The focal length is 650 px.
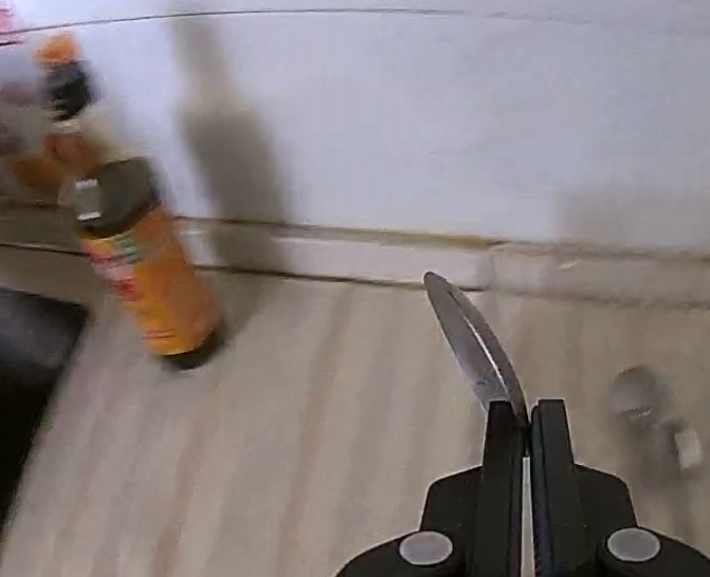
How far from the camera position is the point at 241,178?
47.8 centimetres

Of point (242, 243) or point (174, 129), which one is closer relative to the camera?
point (174, 129)

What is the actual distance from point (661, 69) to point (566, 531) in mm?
319

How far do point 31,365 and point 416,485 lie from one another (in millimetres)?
342

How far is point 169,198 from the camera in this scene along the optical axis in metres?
0.52

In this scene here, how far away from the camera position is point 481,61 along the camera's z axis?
0.35m

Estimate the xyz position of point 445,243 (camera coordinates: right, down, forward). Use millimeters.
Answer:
(67, -33, 474)

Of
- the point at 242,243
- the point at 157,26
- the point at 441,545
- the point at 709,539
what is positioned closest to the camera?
the point at 441,545

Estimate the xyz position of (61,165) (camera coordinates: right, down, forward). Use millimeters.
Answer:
(-258, -99, 513)

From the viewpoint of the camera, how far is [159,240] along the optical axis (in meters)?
0.40

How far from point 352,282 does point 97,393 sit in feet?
0.74

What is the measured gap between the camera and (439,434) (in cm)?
42.5

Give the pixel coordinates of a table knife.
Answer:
(470, 340)

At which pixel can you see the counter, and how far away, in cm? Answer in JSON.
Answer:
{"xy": [325, 398], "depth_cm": 45.5}

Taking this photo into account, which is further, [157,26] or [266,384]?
[266,384]

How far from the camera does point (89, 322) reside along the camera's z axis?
52.8 cm

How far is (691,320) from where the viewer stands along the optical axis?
44.0 centimetres

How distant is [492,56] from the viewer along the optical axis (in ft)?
1.13

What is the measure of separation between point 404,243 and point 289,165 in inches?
4.06
